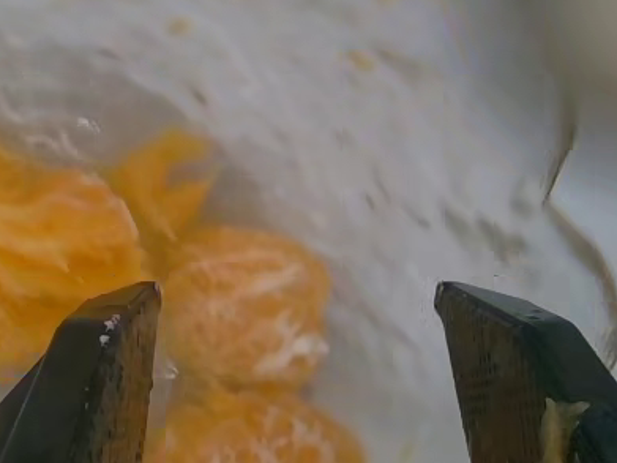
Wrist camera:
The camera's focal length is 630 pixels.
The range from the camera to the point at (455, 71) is 159 mm.
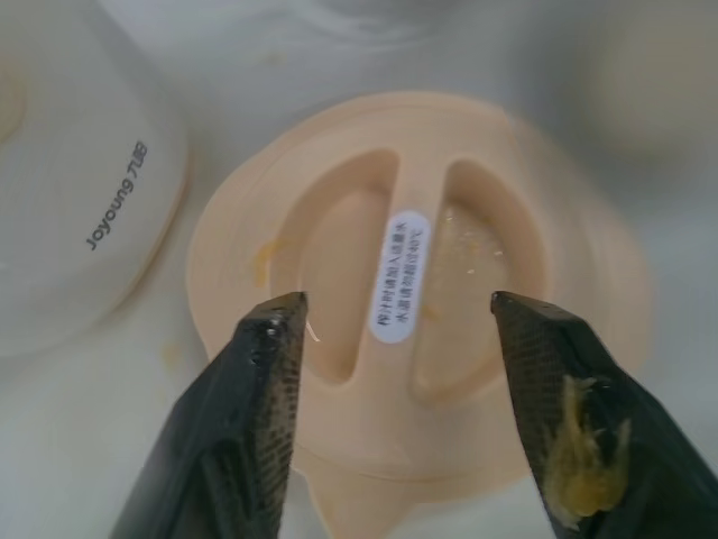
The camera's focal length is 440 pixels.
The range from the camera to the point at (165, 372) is 156 mm.
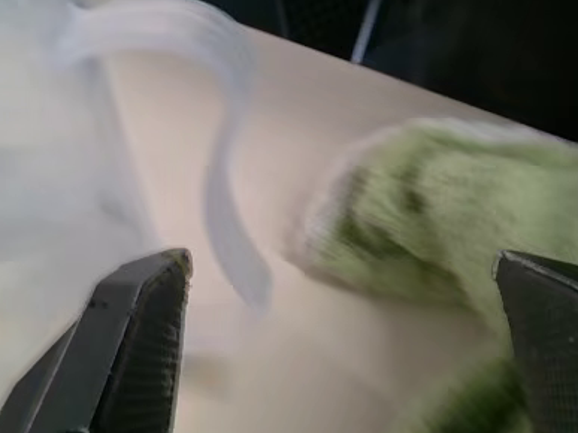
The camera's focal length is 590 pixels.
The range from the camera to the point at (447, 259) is 136 mm.
